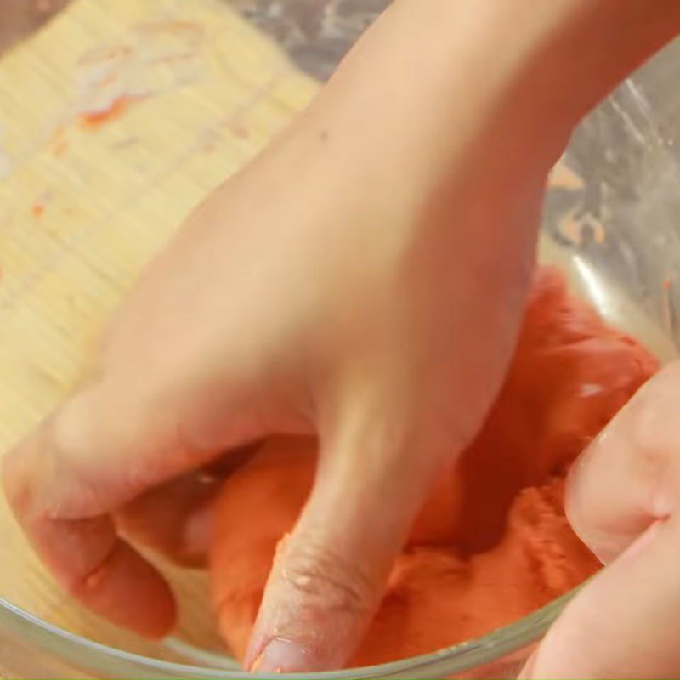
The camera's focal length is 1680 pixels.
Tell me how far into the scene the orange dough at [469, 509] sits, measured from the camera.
466 millimeters
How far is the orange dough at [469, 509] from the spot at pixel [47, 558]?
118 millimeters
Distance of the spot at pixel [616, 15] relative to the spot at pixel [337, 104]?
82 millimeters
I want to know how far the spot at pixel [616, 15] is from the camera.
411 millimeters
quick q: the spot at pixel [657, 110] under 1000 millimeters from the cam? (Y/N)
Y
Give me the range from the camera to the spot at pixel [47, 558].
467 millimeters
